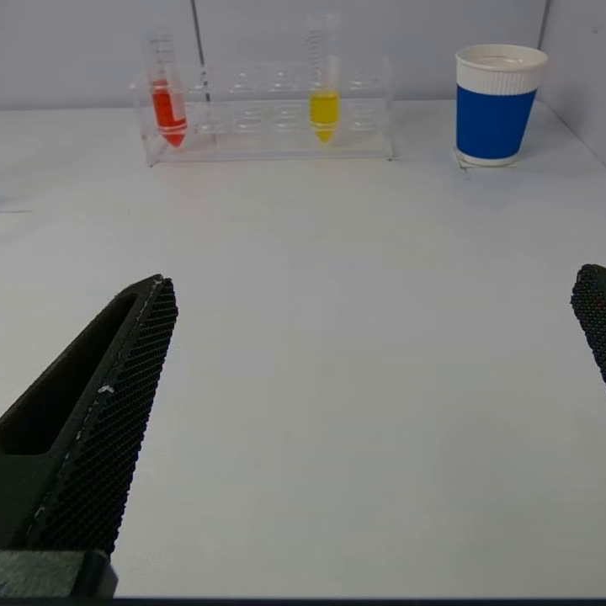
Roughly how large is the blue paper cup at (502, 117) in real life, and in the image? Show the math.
True span ≈ 10.7 cm
Endpoints: (502, 45), (502, 165)
Span in pixels = 165 - 45 = 120 px
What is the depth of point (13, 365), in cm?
31.0
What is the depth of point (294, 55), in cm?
64.3
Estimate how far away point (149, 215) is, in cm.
44.5
